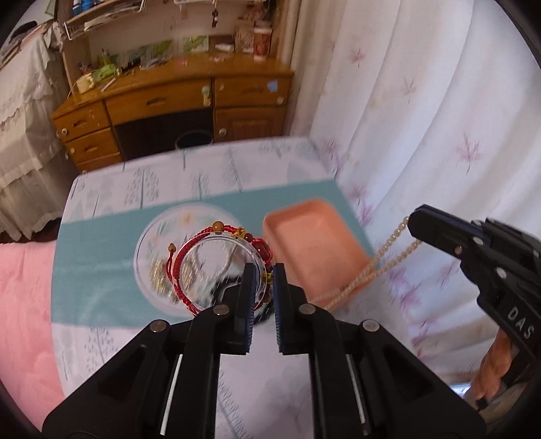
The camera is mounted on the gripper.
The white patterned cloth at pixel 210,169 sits 44.1cm from the camera.
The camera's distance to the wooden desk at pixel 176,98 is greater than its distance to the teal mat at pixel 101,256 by 42.6cm.
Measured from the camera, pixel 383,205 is 45.6cm away.
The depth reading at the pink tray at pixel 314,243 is 36.0cm.
